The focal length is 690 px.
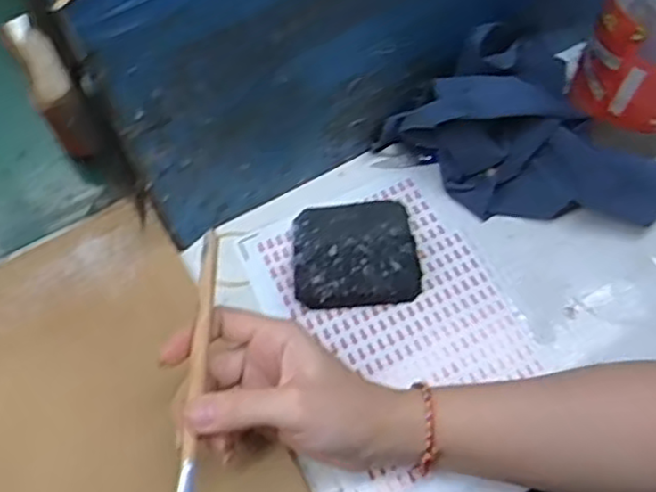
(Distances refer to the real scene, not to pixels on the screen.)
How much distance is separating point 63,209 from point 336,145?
0.692ft

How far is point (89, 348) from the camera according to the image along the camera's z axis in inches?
17.46

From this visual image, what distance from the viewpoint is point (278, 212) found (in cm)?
49.8

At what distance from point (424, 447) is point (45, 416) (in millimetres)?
226

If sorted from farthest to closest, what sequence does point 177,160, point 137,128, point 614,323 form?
point 614,323, point 177,160, point 137,128

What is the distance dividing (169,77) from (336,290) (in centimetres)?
17.3

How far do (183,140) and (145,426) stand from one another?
17.2 cm

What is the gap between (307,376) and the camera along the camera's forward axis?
1.192 feet

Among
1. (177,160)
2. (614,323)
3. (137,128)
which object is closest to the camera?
(137,128)

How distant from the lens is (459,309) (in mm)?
460

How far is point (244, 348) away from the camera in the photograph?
1.277ft

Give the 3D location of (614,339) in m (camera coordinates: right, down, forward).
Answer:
(0.188, 0.061, 0.453)

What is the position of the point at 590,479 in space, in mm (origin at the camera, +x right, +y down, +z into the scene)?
(142, 126, 380)

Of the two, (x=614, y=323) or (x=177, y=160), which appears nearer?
(x=177, y=160)

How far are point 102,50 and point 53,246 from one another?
214 millimetres

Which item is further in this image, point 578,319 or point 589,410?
point 578,319

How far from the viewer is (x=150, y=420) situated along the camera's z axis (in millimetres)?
420

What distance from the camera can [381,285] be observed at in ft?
1.447

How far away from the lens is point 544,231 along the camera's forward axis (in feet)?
1.573

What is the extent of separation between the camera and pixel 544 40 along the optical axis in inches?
18.59

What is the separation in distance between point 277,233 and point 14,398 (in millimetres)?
195

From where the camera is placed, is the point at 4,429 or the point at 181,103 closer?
the point at 181,103

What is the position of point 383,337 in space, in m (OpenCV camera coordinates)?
(0.036, 0.059, 0.450)
